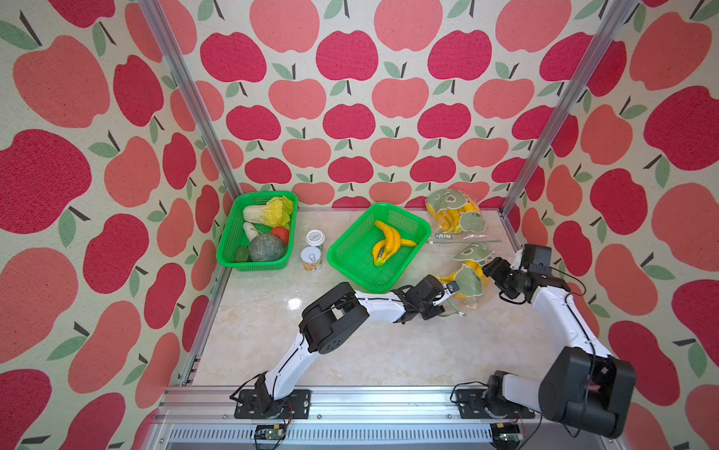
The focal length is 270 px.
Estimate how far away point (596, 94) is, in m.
0.798
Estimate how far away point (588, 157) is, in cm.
81.3
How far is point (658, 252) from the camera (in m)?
0.623
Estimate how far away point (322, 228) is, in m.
1.176
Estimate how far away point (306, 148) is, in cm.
104.4
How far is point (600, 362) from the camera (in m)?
0.431
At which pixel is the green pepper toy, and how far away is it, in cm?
(242, 254), 101.5 cm
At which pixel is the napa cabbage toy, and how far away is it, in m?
(277, 212), 1.086 m
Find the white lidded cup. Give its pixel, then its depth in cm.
(315, 238), 104.8 cm
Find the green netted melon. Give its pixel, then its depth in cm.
(265, 247), 96.0 cm
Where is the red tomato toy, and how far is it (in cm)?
(279, 231), 106.6 cm
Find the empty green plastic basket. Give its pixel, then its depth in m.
(352, 252), 1.077 m
